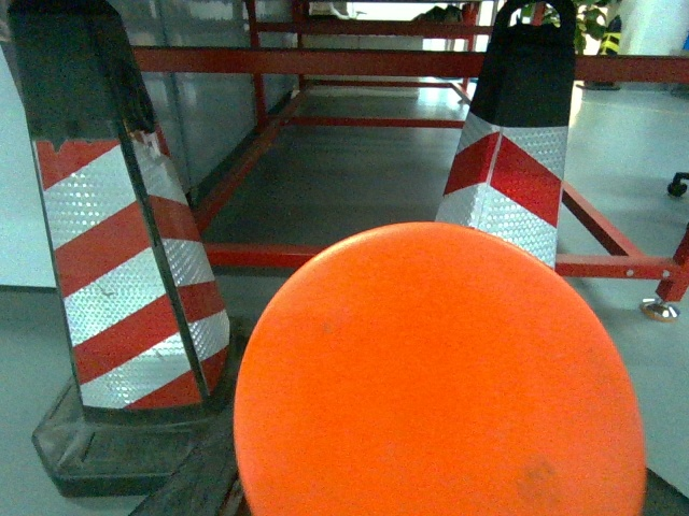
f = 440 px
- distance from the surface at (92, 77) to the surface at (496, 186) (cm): 50
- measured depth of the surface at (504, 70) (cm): 53
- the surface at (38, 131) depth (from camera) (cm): 49
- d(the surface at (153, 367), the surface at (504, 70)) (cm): 63
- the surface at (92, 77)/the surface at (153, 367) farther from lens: surface at (153, 367)
